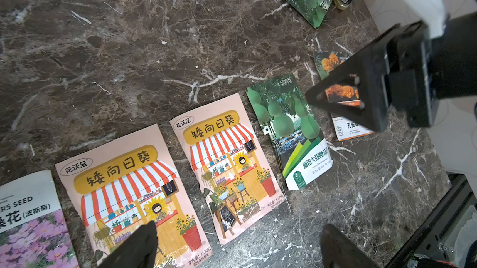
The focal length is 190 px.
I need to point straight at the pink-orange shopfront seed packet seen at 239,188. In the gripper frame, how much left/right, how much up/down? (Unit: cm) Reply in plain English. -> The in-plane displacement from the gripper axis to the pink-orange shopfront seed packet seen at 239,188 amounts to 1 centimetre right and 10 centimetres down.
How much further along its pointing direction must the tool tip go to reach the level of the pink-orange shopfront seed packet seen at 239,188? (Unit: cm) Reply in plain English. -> Moving straight along its axis, the tool tip reaches the level of the pink-orange shopfront seed packet seen at 239,188 after 14 centimetres.
